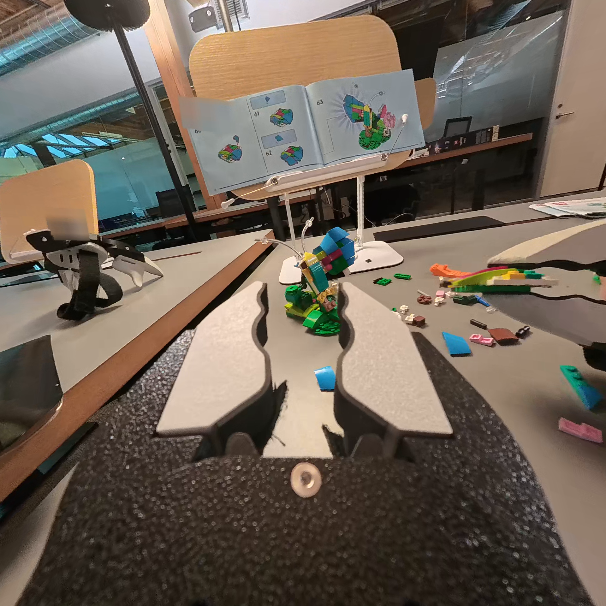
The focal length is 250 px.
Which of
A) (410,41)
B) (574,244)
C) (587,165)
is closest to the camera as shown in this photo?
(574,244)

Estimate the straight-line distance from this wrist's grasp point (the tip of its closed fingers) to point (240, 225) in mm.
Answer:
2041

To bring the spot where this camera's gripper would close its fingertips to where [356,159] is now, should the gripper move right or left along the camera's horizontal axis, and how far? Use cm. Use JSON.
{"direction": "right", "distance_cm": 8.8}

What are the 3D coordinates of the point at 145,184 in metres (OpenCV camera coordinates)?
(-2.583, -1.951, 4.174)

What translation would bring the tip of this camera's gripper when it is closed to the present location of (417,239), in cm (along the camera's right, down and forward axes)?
(25.0, -13.1, 41.4)

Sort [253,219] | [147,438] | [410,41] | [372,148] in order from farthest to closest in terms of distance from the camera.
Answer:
[253,219] → [410,41] → [372,148] → [147,438]

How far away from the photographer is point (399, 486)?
4.9cm

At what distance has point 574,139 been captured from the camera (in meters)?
3.057

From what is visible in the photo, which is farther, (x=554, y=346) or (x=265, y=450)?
(x=554, y=346)

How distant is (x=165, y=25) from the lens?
2128 millimetres

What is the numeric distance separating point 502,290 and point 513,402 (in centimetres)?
8.2

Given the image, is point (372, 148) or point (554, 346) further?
point (372, 148)

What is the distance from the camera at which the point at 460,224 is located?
22.57 inches

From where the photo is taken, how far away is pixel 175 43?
7.271ft

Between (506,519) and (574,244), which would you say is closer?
(506,519)

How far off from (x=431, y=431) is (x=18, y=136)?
6628mm

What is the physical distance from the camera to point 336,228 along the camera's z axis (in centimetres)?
30.1

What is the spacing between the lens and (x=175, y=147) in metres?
3.776

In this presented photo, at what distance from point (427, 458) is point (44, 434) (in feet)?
0.836

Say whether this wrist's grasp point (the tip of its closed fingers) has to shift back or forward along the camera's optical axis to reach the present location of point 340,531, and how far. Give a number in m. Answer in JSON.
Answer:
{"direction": "back", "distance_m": 0.101}

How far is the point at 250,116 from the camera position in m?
0.391

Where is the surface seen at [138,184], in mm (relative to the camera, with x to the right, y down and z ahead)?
(-2706, -1957, 4188)

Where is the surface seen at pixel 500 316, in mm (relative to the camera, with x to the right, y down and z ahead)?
(201, 14, 259)

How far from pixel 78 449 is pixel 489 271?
0.338 m

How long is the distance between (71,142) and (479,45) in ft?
19.225

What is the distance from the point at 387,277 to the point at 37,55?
465.4 cm

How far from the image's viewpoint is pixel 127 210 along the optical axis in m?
4.327
